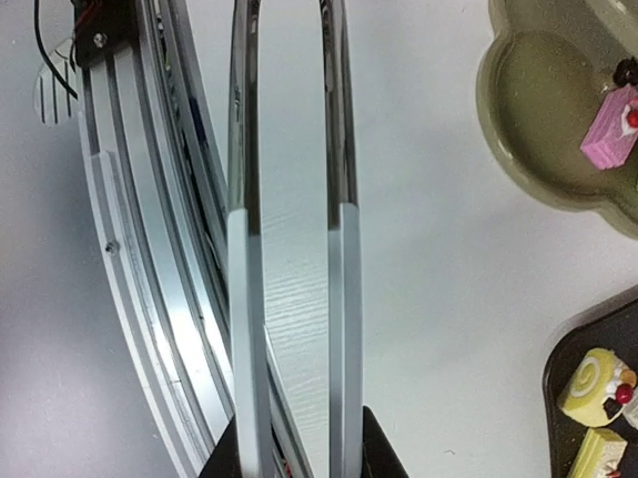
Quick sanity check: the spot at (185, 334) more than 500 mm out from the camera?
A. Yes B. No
B. No
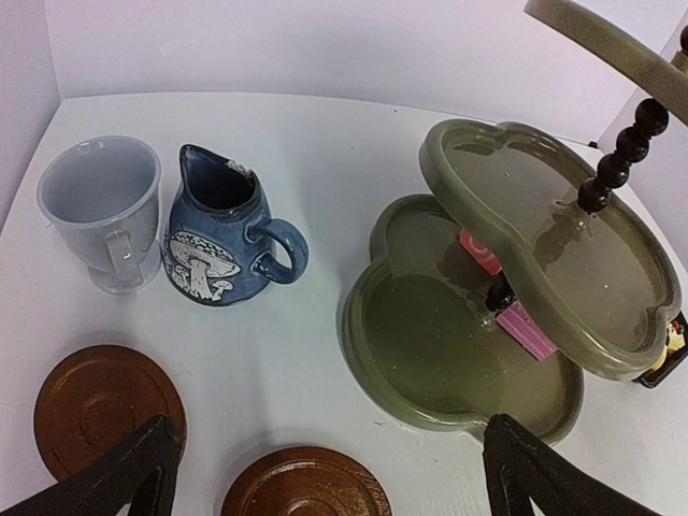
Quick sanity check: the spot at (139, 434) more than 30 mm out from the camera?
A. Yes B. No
A. Yes
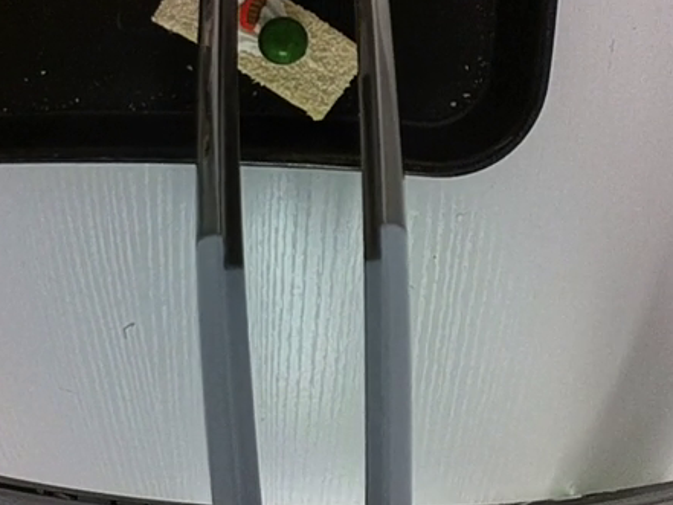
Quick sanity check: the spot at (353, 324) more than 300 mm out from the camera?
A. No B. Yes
A. No
